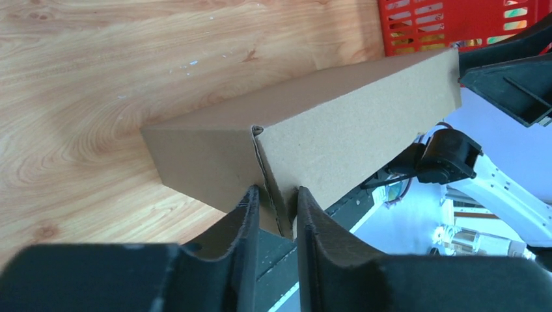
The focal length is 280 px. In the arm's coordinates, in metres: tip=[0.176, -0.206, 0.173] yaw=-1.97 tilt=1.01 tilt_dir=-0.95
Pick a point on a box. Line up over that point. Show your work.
Box: at (313, 131)
Going straight down, the gripper lands at: (167, 163)
Error right in the picture ≈ 0.016 m
Error up in the picture ≈ 0.032 m
Picture right, in the arm's axes = (cos(yaw), sin(yaw)) = (cos(-1.97), sin(-1.97)) = (-0.389, -0.921)
Picture up, in the arm's axes = (-sin(yaw), cos(yaw)) = (0.921, -0.389)
Move = error right * picture right + error up * picture up = 0.016 * (-0.389, -0.921) + 0.032 * (0.921, -0.389) = (0.023, -0.027) m
Target = tip + move = (0.176, -0.206) + (0.023, -0.027) = (0.199, -0.233) m
Length of the move = sqrt(0.023^2 + (-0.027)^2) = 0.035 m
Lined up to begin with (within 0.02 m)? 0.035 >= 0.02, so no
